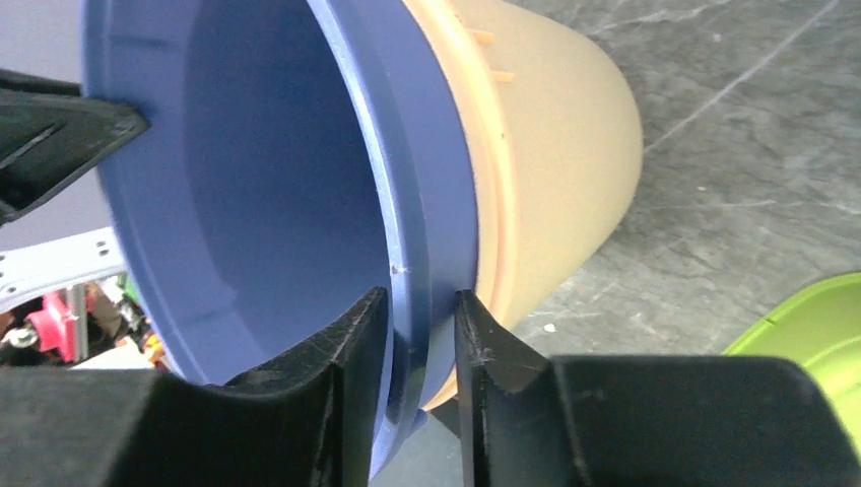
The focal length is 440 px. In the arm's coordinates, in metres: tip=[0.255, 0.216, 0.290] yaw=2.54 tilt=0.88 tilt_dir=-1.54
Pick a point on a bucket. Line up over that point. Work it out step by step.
Bucket: at (390, 144)
Going straight down, the gripper lands at: (627, 210)
Offset right in the image ≈ 0.012 m, after correcting for the viewing angle (in raw pixels, the point is left of the landing spot)
Offset up in the image ≈ 0.050 m
Image right, in the arm's axes = (cos(yaw), sin(yaw)) = (cos(2.54), sin(2.54)) = (-0.824, 0.566)
Image up, in the arm's axes = (-sin(yaw), cos(yaw)) = (-0.566, -0.824)
Move = offset right × image right + offset up × image up = 0.012 × (-0.824, 0.566) + 0.050 × (-0.566, -0.824) = (-0.038, -0.034) m
Target = tip + move = (0.255, 0.216) + (-0.038, -0.034) = (0.217, 0.182) m
Length of the move = √((-0.038)² + (-0.034)²) = 0.051 m
Lined up before moving (within 0.02 m)? 0.051 ≥ 0.02, so no
